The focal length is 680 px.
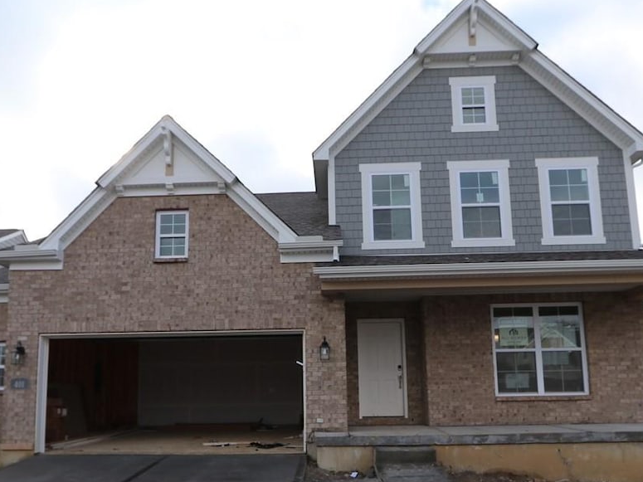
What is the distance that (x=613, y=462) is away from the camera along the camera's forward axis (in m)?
11.6

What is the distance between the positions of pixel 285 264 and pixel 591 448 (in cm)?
616

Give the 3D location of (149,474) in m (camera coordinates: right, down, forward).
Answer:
(-2.75, 3.74, 10.94)

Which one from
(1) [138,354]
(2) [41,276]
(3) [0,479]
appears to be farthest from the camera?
(1) [138,354]

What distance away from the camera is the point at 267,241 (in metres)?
12.9

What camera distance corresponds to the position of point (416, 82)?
14.4 meters

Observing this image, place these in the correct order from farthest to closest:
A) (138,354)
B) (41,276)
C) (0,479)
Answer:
(138,354)
(41,276)
(0,479)

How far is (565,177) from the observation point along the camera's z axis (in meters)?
14.0

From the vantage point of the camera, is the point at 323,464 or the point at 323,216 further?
the point at 323,216

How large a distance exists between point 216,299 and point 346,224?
3039 millimetres

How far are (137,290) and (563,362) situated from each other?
27.3 ft

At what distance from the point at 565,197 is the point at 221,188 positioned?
6.92m

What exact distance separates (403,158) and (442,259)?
8.11 ft

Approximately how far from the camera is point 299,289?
41.8ft

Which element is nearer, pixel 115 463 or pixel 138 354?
pixel 115 463

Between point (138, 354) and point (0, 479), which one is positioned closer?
point (0, 479)

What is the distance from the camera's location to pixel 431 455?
11.4 metres

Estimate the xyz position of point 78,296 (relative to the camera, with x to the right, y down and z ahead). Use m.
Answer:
(-4.61, 1.05, 12.91)

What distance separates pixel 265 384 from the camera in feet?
65.9

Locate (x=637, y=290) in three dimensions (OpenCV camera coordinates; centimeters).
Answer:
(606, 95, 1324)

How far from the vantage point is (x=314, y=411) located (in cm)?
1230

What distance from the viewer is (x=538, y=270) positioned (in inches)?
468

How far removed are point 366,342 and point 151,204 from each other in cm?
509
